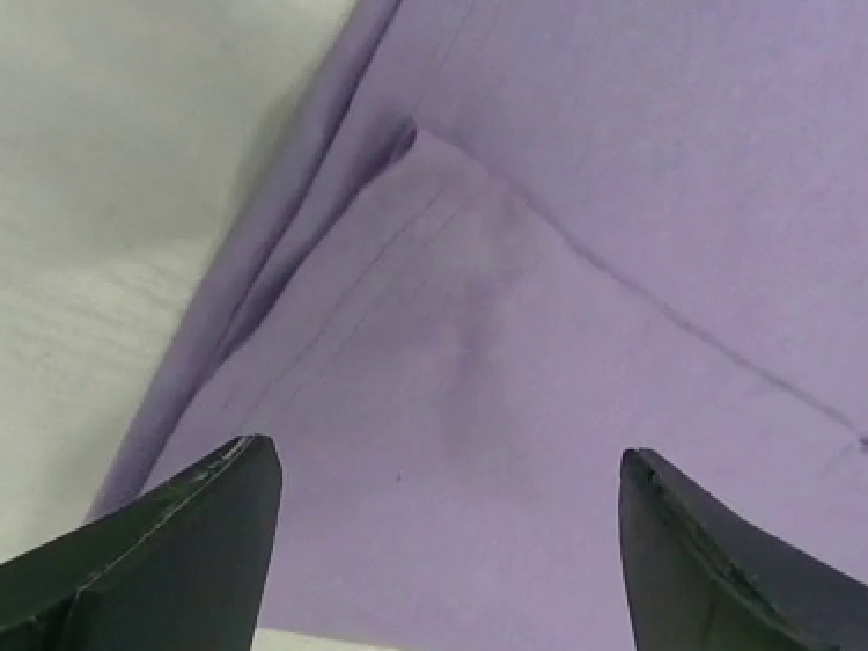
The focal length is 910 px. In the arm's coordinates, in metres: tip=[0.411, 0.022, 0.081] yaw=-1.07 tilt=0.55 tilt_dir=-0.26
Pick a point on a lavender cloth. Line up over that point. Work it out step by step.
Lavender cloth: at (852, 72)
Going straight down, the gripper lands at: (342, 308)
Gap right in the image ~ 0.131 m
Gap up in the image ~ 0.042 m
Image right, in the arm's axes = (cos(yaw), sin(yaw)) = (cos(-1.07), sin(-1.07)) = (0.480, -0.877)
Image up, in the arm's axes = (-sin(yaw), cos(yaw)) = (0.877, 0.480)
Move = gap right * image right + gap up * image up = 0.131 * (0.480, -0.877) + 0.042 * (0.877, 0.480) = (0.100, -0.095) m
New position = tip + move = (0.411, 0.022) + (0.100, -0.095) = (0.511, -0.073) m
Distance to move = sqrt(0.100**2 + (-0.095)**2) = 0.138 m
Already lined up (within 0.02 m)? 0.138 >= 0.02, so no
